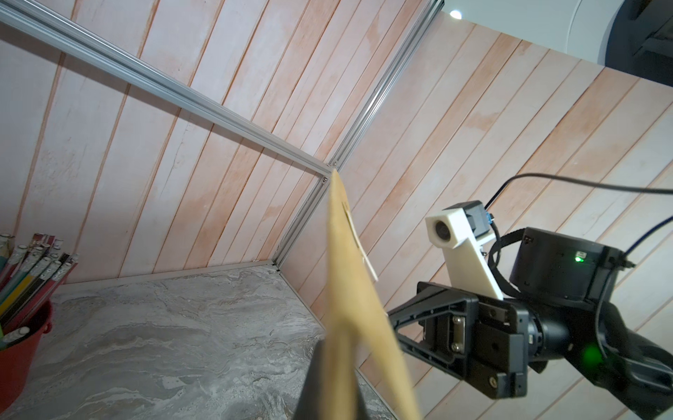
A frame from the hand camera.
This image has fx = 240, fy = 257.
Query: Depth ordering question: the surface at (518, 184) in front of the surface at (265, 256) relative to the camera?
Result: yes
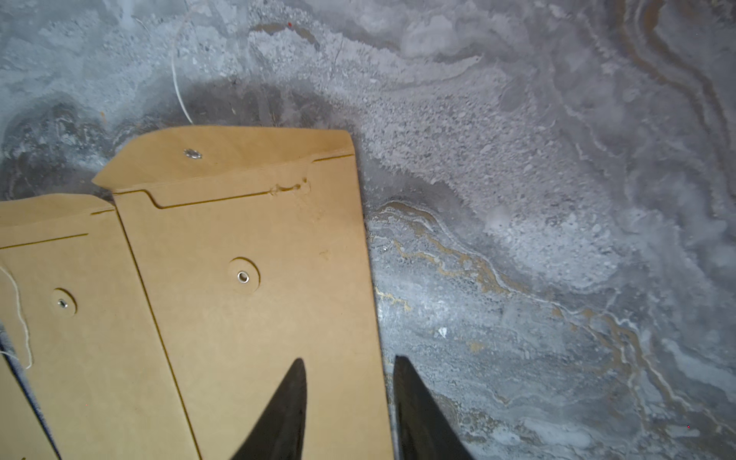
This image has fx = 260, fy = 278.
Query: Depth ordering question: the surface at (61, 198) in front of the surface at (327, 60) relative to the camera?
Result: no
